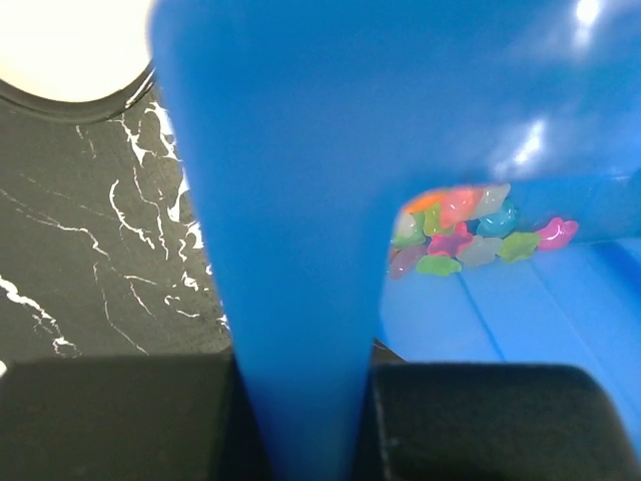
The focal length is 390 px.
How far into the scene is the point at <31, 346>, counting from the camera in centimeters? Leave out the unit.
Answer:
22.9
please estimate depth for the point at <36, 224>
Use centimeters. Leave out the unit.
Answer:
19.2
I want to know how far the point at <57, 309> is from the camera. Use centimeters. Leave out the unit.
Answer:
21.9
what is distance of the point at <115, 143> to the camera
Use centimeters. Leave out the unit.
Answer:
17.8
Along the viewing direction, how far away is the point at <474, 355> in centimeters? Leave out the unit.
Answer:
15.9
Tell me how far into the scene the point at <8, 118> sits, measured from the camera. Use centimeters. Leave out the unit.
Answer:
16.6
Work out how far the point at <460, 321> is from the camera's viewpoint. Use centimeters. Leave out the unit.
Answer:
17.0
